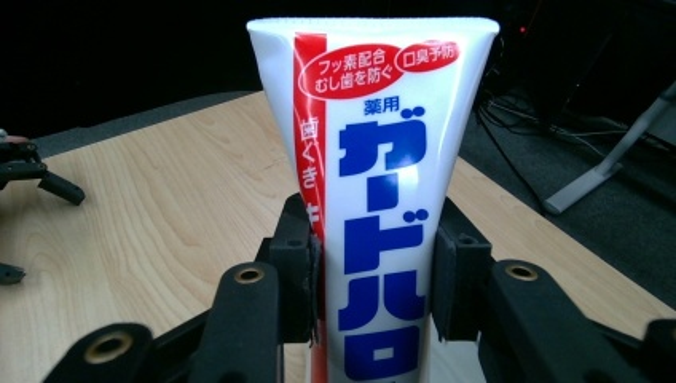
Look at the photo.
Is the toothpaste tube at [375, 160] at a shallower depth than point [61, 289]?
Yes
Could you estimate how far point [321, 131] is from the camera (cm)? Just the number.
7.4
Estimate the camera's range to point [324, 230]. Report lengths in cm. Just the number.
7.9
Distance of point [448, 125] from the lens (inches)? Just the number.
3.0
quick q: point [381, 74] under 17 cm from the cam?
Yes
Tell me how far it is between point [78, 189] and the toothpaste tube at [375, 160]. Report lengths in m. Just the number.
0.402
